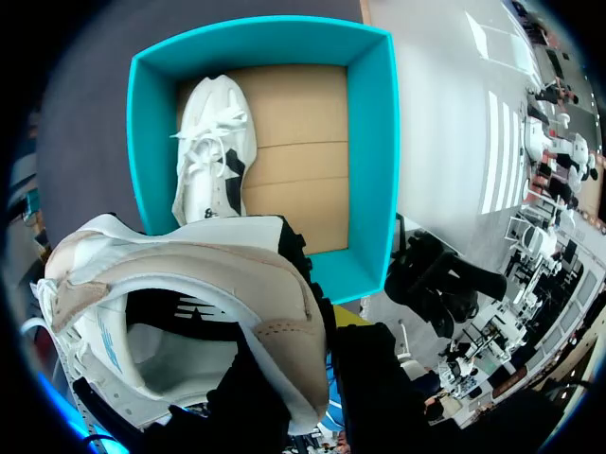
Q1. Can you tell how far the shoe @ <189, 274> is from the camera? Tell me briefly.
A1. 0.067 metres or so.

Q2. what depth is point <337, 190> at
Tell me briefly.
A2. 0.348 metres, roughly.

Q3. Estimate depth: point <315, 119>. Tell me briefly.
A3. Roughly 0.285 metres.

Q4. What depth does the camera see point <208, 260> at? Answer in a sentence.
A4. It's roughly 0.076 metres from the lens.

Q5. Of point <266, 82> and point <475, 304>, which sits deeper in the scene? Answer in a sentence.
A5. Point <475, 304> is farther.

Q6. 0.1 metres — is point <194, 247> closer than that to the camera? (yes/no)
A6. yes

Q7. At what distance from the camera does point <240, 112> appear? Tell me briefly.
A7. Depth: 0.196 metres.

